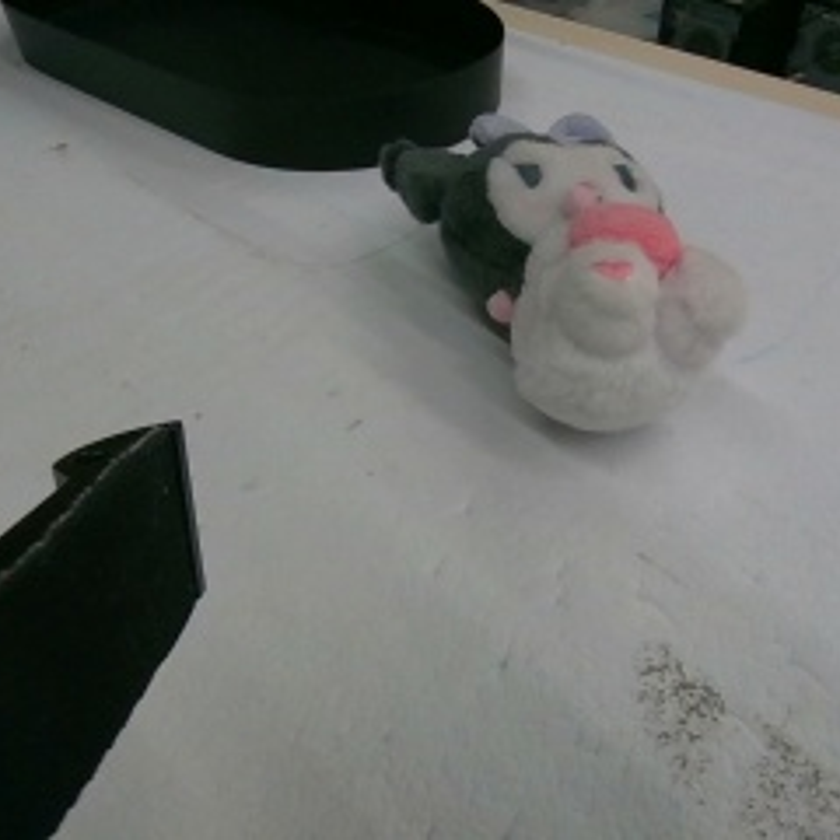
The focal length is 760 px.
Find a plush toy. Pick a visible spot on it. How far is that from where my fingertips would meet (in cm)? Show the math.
Where the fingertips would meet: at (534, 478), depth ≈ 11.2 cm
Plush toy: at (614, 302), depth ≈ 16.5 cm
Ahead = object depth - fingertip depth = 16.5 - 11.2 = 5.3 cm
Right of the fingertips ≈ 2.1 cm
Down from the fingertips ≈ -3.4 cm
Straight-line distance = sqrt(ahead^2 + right^2 + down^2) = sqrt(5.3^2 + 2.1^2 + (-3.4)^2) = 6.6 cm
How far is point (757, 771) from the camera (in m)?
0.14
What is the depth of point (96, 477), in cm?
7.2
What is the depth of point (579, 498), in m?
0.19
